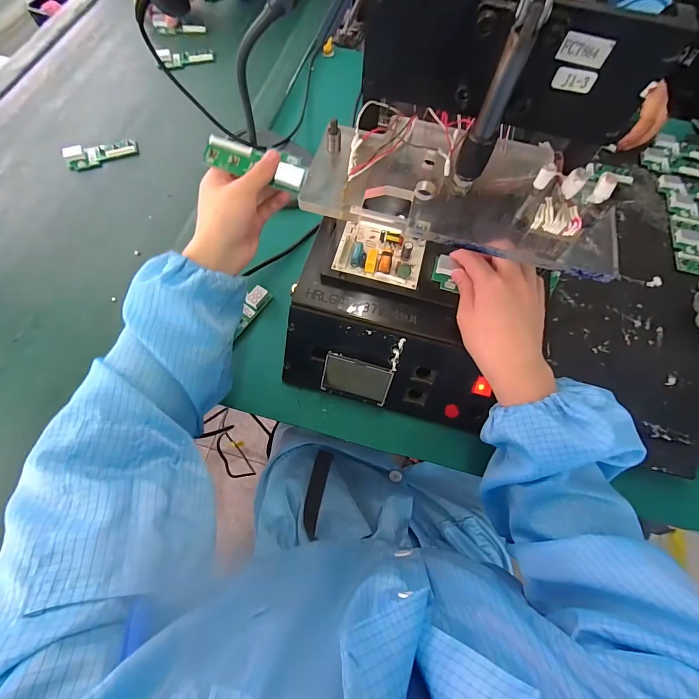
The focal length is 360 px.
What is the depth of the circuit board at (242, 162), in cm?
35.4
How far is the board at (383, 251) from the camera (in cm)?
36.8
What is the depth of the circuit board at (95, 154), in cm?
53.6
